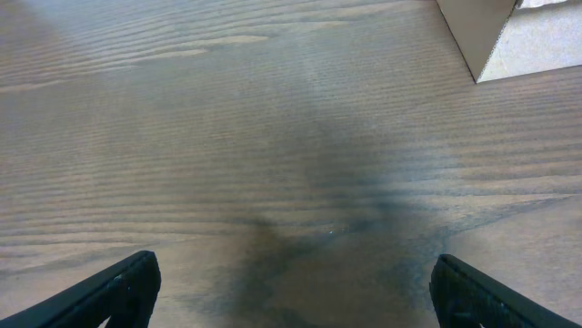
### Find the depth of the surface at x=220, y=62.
0.327 metres

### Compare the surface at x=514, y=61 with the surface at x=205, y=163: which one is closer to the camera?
The surface at x=514, y=61

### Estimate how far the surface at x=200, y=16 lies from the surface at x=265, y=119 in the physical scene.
0.225 metres

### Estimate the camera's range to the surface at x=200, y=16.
0.392 metres

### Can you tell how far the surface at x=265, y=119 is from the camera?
0.265 metres

